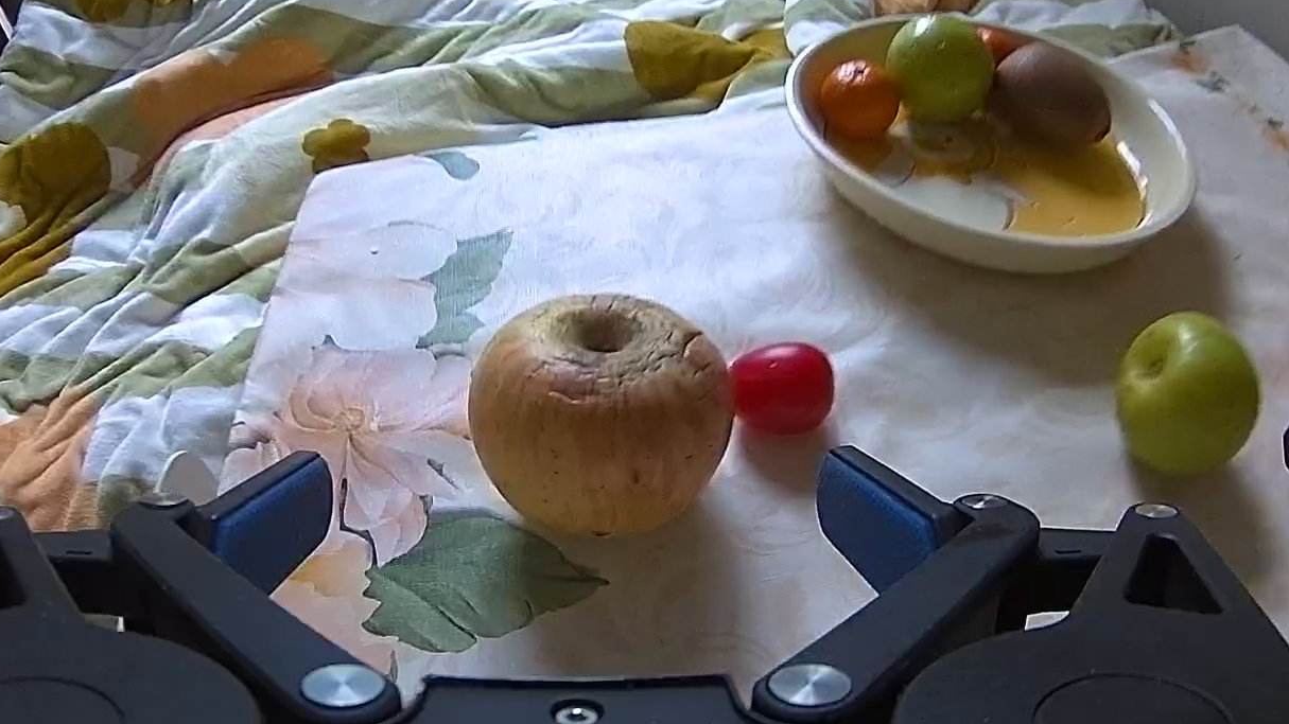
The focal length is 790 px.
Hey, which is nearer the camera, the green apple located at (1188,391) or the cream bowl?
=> The green apple
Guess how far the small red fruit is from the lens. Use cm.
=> Approximately 22.8 cm
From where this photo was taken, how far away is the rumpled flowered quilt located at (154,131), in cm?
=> Approximately 76.6 cm
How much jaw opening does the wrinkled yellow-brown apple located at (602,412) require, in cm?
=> Approximately 6.8 cm
